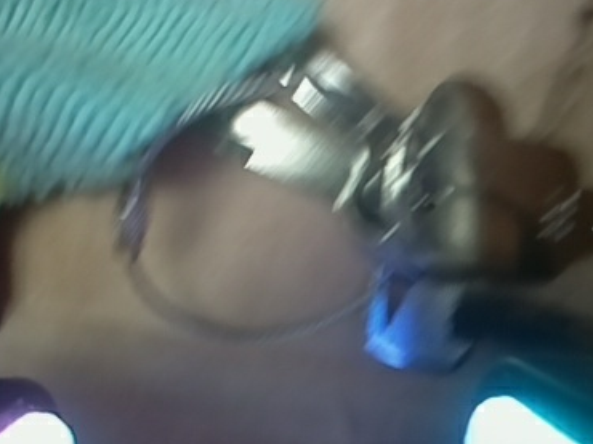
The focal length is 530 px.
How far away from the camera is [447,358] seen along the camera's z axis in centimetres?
9.5

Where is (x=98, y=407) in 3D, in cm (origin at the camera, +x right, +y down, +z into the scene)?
(-3.9, 3.7, 10.1)

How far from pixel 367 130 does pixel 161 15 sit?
0.122ft

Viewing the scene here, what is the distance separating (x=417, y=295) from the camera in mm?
93

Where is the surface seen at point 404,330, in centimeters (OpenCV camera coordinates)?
(1.9, 1.9, 9.4)

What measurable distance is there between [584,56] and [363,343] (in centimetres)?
6.0

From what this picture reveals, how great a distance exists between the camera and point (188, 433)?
0.101 m

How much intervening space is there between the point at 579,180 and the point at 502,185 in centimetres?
1.2

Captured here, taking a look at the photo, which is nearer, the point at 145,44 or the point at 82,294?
the point at 145,44

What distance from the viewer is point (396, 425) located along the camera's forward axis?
100 millimetres

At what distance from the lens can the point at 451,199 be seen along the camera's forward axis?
8.8cm

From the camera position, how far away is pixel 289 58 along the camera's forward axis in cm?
8.5

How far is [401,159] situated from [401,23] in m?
0.022

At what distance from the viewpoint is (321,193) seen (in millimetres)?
91

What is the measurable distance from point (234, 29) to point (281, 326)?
2.04 inches

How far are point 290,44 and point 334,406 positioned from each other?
0.065 meters

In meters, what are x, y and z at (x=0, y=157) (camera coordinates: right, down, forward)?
(-0.043, -0.009, 0.073)

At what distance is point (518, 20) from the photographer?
0.279 feet

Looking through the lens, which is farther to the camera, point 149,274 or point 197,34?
point 149,274

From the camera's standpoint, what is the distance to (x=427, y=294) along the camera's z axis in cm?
9.2
